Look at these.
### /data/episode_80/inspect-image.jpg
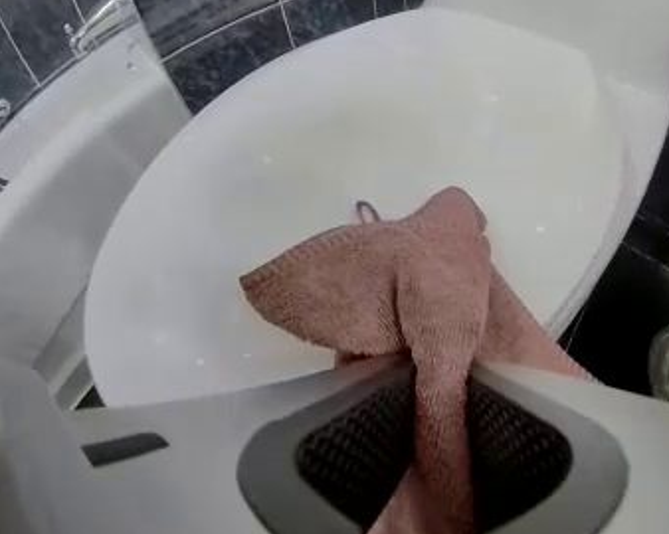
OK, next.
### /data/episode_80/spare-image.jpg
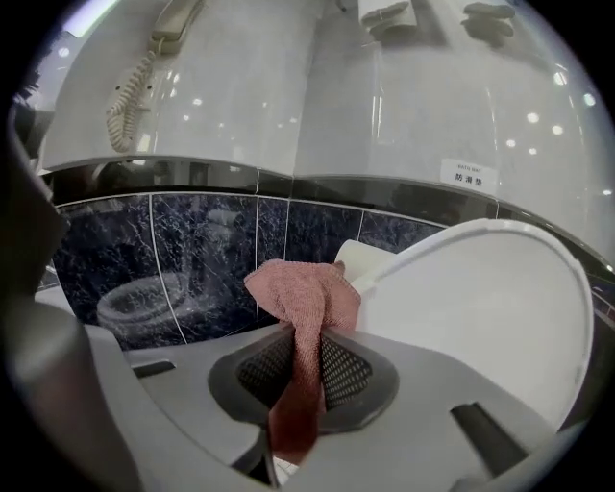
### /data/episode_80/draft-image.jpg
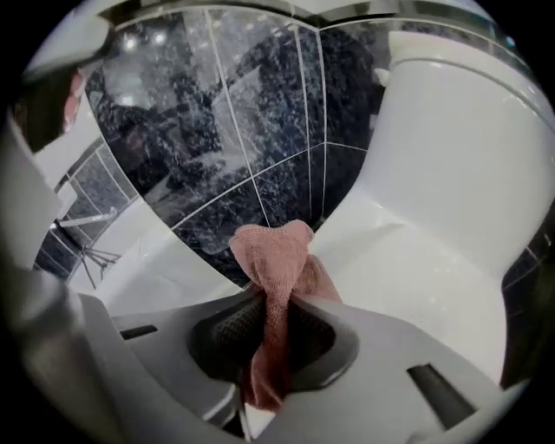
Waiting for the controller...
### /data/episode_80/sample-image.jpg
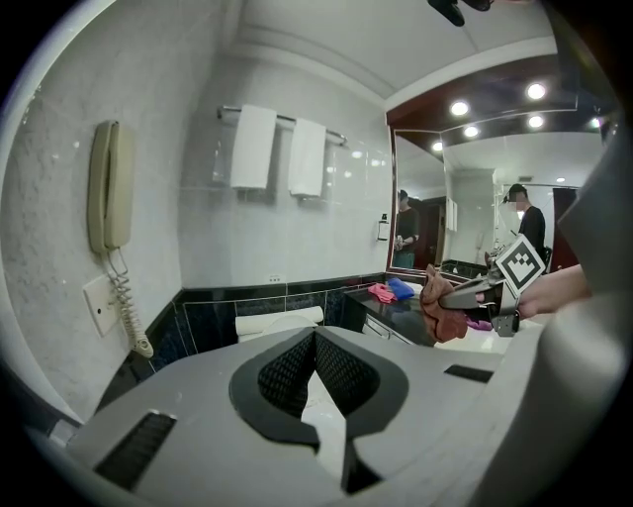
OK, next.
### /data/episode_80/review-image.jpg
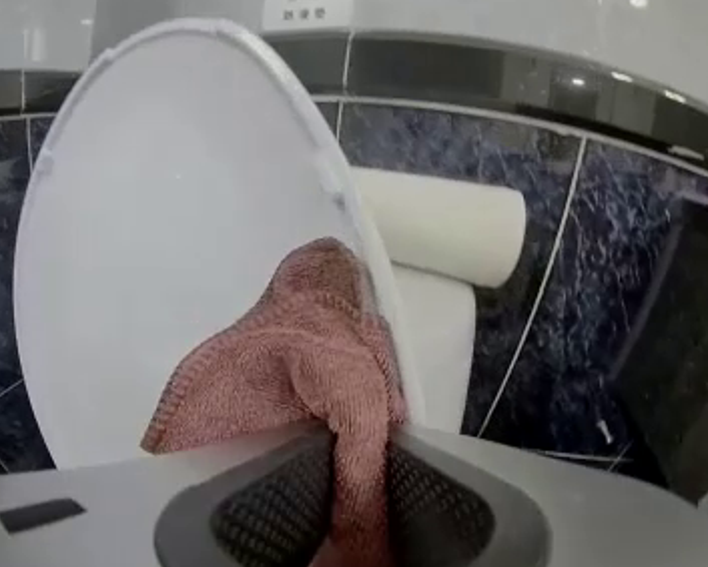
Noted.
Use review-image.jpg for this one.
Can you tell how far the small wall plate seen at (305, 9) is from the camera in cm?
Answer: 23 centimeters
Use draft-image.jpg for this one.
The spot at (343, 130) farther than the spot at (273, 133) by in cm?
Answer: 7 centimeters
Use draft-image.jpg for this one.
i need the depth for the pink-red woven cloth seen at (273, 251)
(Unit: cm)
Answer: 11 centimeters
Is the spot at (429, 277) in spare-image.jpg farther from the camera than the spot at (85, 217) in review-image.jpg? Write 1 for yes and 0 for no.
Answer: 0
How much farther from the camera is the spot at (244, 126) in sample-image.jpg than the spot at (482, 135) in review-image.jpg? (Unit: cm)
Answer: 19 centimeters
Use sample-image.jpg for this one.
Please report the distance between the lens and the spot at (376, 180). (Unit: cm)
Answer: 84 centimeters
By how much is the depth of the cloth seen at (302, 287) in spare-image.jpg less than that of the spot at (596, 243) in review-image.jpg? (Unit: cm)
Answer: 14 centimeters
